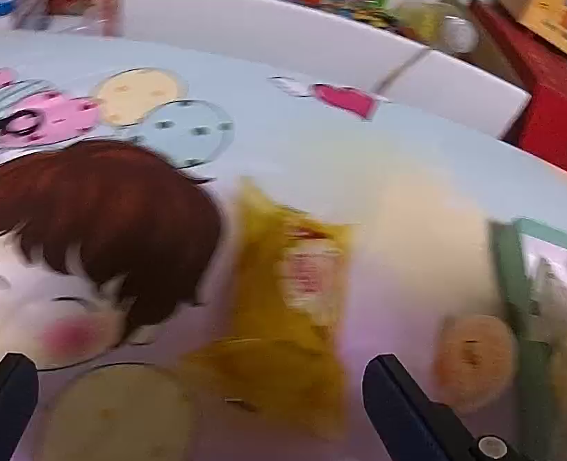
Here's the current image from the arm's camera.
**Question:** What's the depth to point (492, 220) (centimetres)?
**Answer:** 29.7 centimetres

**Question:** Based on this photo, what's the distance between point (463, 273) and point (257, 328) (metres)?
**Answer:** 0.162 metres

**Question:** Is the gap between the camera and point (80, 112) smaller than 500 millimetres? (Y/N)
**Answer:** Y

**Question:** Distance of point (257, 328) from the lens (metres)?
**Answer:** 0.152 metres

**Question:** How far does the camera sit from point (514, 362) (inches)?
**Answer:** 7.1 inches

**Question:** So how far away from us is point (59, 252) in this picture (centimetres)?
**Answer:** 18.3 centimetres

